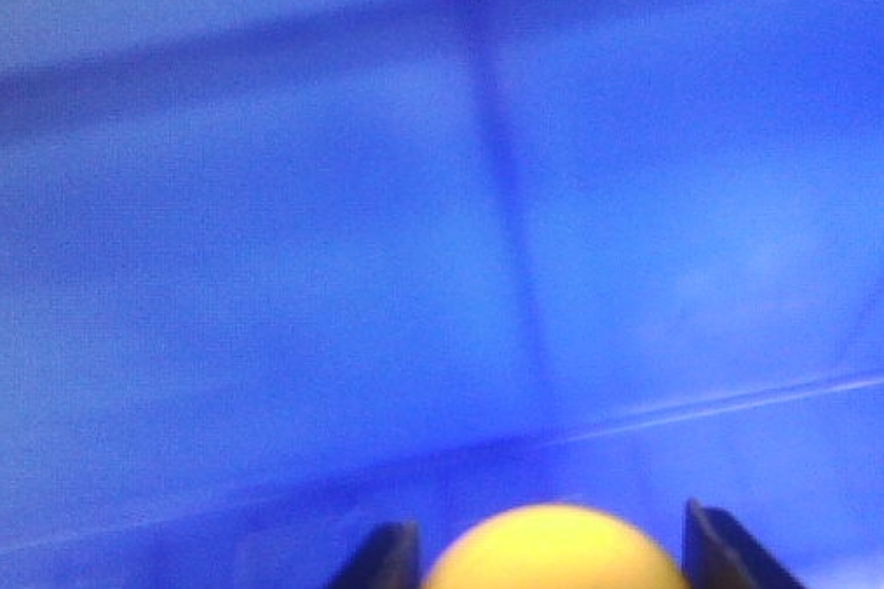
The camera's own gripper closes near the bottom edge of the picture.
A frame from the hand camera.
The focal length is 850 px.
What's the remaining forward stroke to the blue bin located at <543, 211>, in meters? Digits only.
0.019
